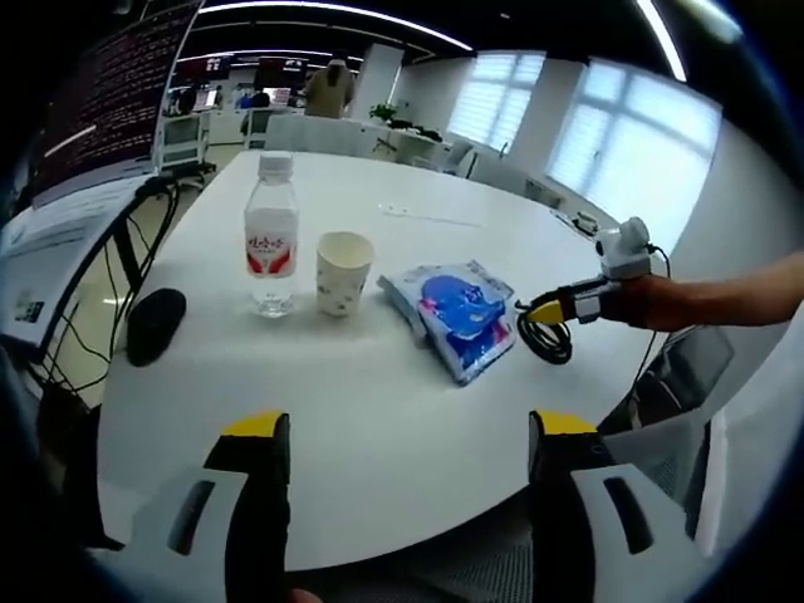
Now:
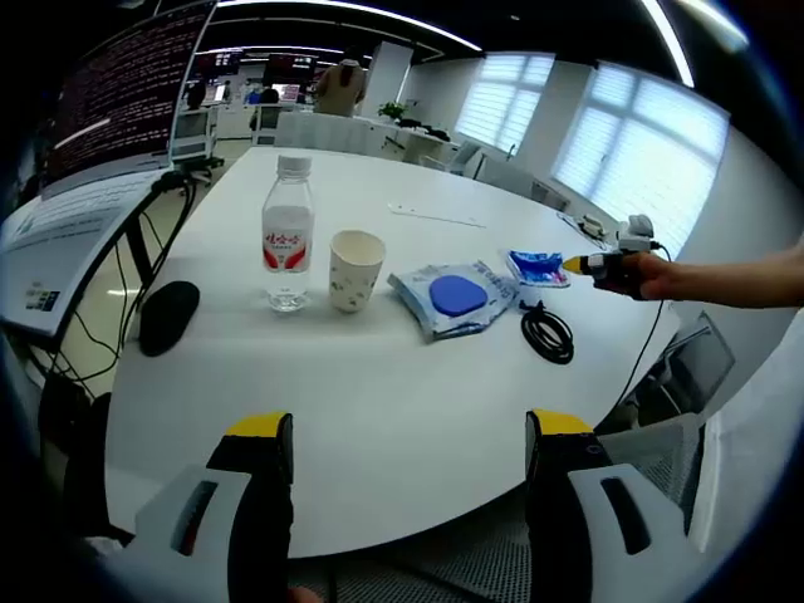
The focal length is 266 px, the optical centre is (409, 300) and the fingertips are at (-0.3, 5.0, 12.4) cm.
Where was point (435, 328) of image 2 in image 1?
[427, 331]
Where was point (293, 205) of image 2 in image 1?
[276, 207]
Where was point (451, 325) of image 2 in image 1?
[444, 328]
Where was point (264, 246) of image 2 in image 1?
[247, 251]
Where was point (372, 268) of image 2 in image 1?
[360, 270]
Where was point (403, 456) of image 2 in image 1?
[399, 465]
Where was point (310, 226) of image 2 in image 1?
[295, 229]
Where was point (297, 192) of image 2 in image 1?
[279, 194]
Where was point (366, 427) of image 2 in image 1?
[360, 436]
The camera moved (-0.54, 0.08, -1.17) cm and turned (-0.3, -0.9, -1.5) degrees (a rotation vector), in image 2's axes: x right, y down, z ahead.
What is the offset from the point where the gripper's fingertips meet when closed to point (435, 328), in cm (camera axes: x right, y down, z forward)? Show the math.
Match in image 1: (427, 331)
Lens distortion: small
Corrected for the turn = (427, 331) rotated by (0.3, 0.9, 1.5) degrees = (430, 330)
Parallax in x = 430 - 435 = -5 px, too small to triangulate
Depth: about 31.9 cm
Right of the camera = (x - centre x) * depth / focal length = (435 - 409) * 31.9 / 266 = 3.1 cm
Down from the camera = (y - centre y) * depth / focal length = (328 - 300) * 31.9 / 266 = 3.4 cm
Offset = (right, down, depth) - fingertips = (3.1, 3.4, 31.9) - (-0.3, 5.0, 12.4) = (3.4, -1.6, 19.5) cm
Would the fingertips close on that exact spot? no
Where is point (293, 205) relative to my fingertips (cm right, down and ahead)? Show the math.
Match in image 1: (276, 207)
Lens distortion: too large to triangulate
Depth: about 20.9 cm
Right of the camera: about -10.3 cm
Down from the camera: about -8.4 cm
Offset = (right, down, depth) - fingertips = (-10.3, -8.4, 20.9) - (-0.3, 5.0, 12.4) = (-10.0, -13.4, 8.5) cm
Would the fingertips close on that exact spot? no
